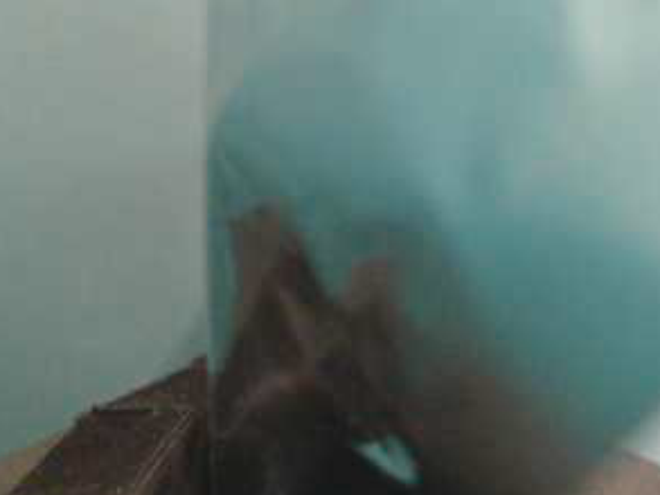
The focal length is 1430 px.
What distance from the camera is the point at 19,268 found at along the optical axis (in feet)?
0.610

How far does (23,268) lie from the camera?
0.186m

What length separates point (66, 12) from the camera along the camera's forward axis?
20.4 cm

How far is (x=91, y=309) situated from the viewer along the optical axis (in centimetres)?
18.3

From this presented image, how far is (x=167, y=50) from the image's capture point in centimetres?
20.2

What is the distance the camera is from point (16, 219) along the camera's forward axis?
189 mm

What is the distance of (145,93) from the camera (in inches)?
7.83

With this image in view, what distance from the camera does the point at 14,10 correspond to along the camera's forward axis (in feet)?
0.671

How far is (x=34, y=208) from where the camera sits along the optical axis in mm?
190
